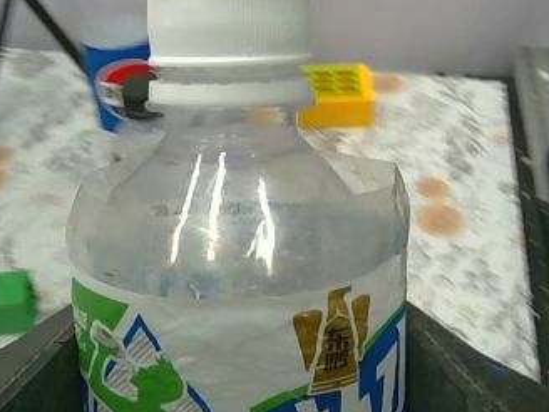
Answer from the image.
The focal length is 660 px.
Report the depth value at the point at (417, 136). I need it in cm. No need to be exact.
Roughly 63 cm
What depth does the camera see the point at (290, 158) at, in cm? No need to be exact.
Roughly 12 cm
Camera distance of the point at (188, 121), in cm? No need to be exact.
Roughly 12 cm
